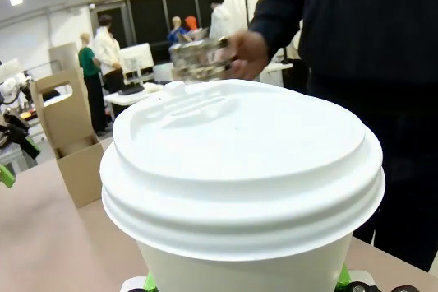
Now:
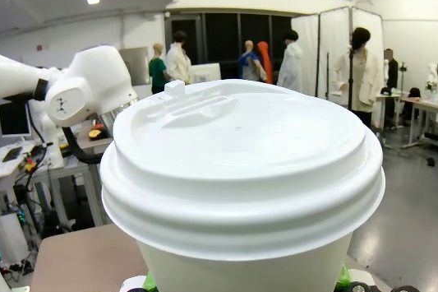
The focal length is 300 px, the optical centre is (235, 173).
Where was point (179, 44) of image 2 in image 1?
[105, 28]
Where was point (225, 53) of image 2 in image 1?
[154, 34]
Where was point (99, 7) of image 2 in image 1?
[23, 8]
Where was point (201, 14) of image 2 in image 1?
[126, 1]
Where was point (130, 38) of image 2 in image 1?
[58, 35]
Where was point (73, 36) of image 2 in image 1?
[1, 43]
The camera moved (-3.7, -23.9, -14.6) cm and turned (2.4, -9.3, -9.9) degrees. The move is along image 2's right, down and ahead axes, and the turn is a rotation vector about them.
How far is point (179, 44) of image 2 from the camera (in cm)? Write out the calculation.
In image 1: (105, 28)
Lens distortion: too large to triangulate
Depth by eye ≈ 411.6 cm
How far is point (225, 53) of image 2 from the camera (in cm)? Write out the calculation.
In image 1: (154, 34)
Lens distortion: too large to triangulate
Depth by eye ≈ 635.1 cm
